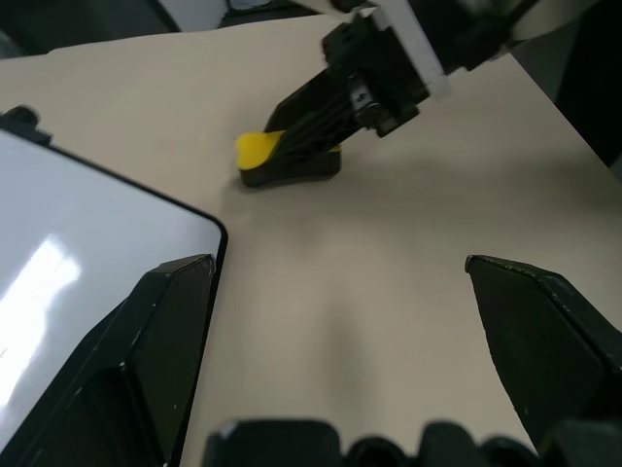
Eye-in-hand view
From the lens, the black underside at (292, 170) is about 25.3 cm away.
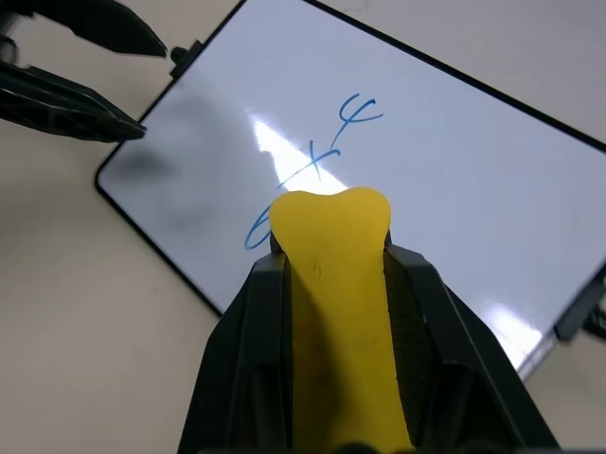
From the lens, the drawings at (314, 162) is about 22.7 cm away.
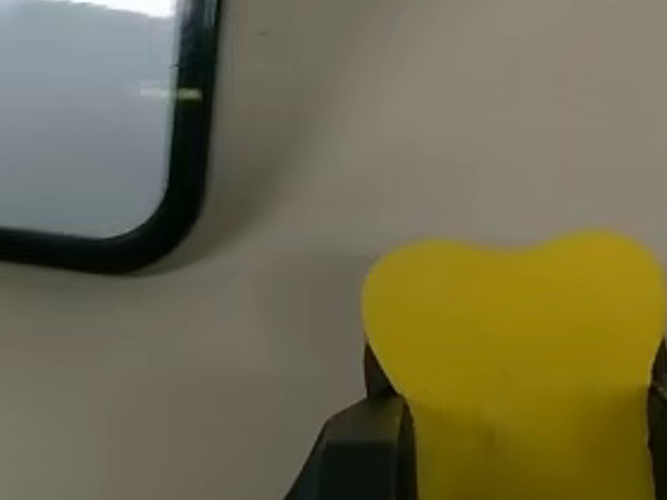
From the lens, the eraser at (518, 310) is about 9.5 cm away.
